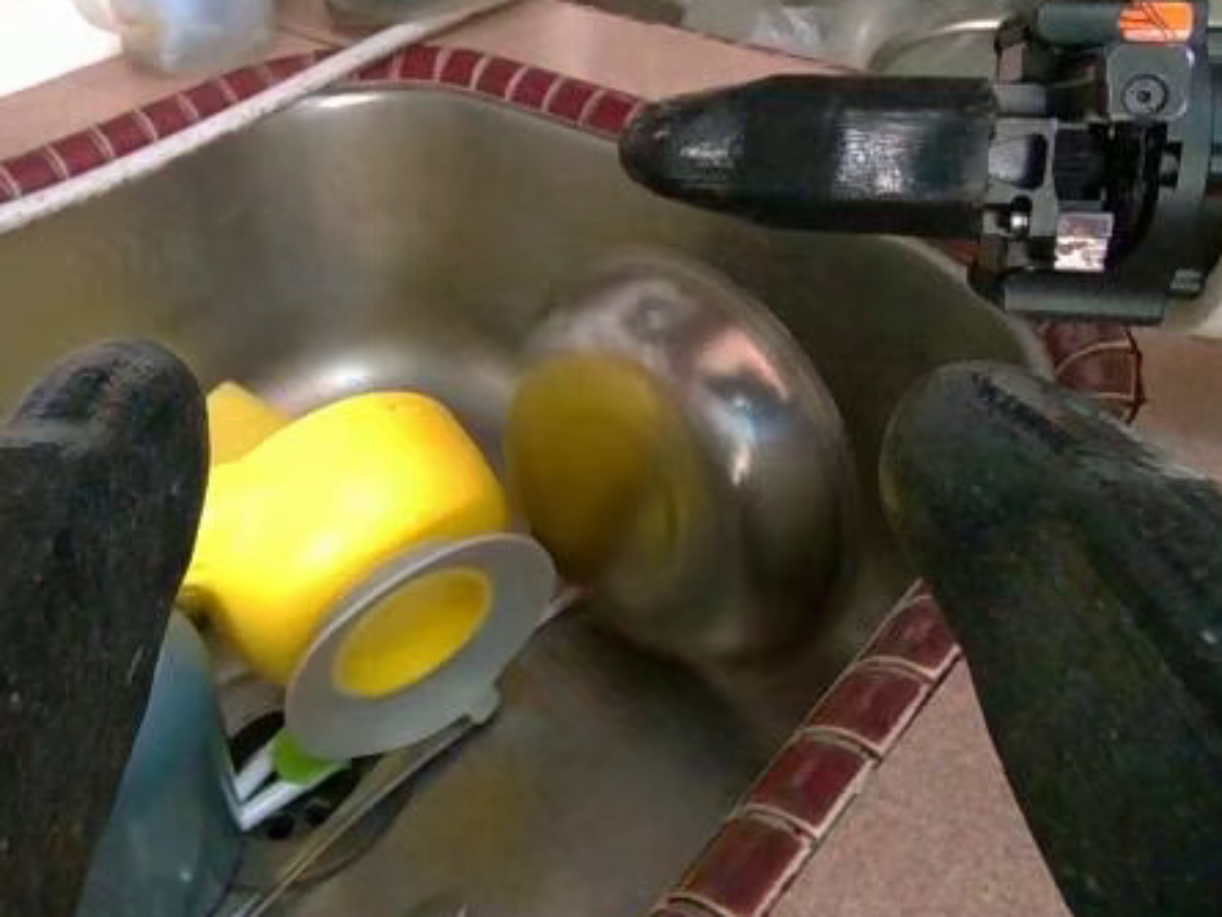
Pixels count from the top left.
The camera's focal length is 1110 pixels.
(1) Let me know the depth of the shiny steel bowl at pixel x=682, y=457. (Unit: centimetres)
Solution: about 31.2 cm
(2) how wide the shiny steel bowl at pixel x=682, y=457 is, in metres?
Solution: about 0.116 m
